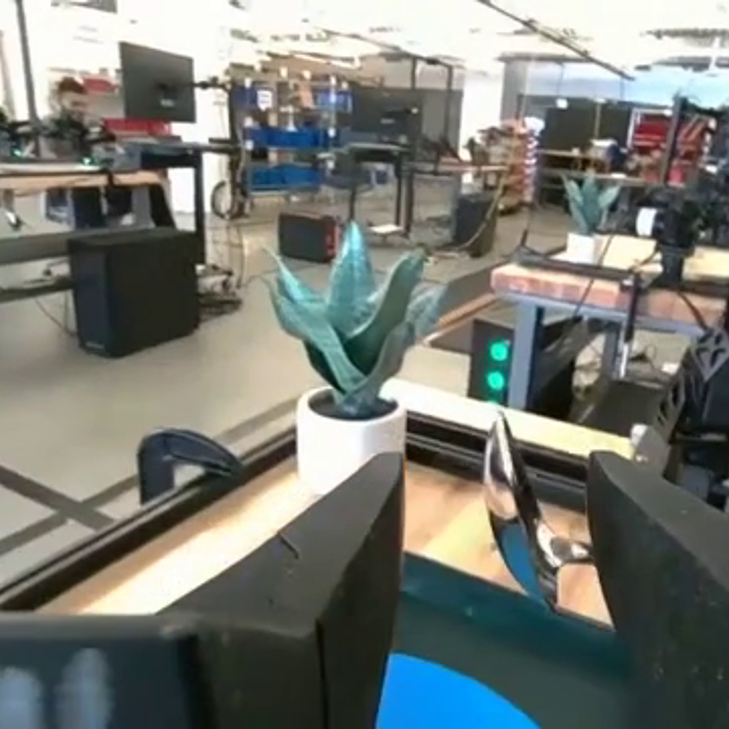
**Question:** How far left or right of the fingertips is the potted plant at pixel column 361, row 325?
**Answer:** 7.9 centimetres to the left.

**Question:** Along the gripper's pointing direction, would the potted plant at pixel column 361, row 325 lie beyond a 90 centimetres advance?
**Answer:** No.

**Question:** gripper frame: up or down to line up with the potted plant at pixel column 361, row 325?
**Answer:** Down.

